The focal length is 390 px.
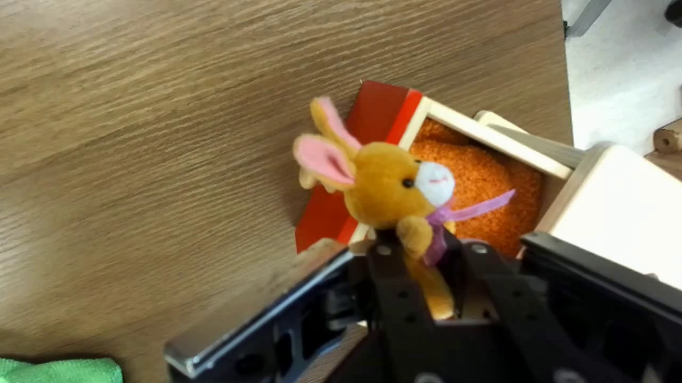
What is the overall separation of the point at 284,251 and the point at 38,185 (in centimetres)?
15.3

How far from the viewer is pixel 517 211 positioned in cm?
22.3

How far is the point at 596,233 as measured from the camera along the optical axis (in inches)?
7.26

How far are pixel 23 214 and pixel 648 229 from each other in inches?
13.46

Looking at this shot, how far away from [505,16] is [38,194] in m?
0.309

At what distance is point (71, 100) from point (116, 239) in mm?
88

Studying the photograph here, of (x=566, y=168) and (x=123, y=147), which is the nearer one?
(x=566, y=168)

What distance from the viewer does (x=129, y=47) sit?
21.4 cm

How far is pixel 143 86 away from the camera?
223mm

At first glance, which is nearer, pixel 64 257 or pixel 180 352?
pixel 180 352

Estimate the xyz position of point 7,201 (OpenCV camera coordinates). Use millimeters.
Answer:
(-196, 5, 229)

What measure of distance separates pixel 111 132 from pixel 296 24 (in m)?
0.125

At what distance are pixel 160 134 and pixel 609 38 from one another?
47.37 inches

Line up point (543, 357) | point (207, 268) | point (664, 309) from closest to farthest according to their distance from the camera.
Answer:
point (543, 357), point (664, 309), point (207, 268)

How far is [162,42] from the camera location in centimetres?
21.7

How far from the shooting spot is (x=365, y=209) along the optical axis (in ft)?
0.461

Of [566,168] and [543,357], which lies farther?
[566,168]

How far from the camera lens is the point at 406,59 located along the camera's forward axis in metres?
0.250

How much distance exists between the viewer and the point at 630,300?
103 mm

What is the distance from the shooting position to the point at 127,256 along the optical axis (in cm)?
25.6

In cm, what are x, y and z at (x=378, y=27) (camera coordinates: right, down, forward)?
(2.2, -10.1, 23.9)

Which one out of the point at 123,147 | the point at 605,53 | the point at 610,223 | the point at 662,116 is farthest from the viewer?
the point at 662,116

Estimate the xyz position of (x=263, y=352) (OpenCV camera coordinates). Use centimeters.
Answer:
(-1.7, 3.5, 8.5)
